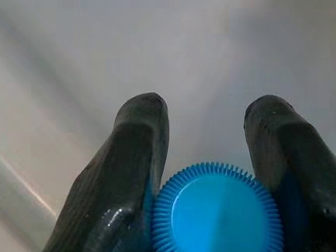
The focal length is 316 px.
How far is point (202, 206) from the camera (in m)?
0.066
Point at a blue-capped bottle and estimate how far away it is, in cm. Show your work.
Pixel: (216, 223)
Endpoints: (153, 222), (280, 222)
Size in pixels = 280 - 153 = 127 px
Real size ≈ 2.7 cm
Distance = focal length * real size / size in pixels = 316 * 2.7 / 127 = 6.7 cm
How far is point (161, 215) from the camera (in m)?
0.064
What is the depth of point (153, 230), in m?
0.064
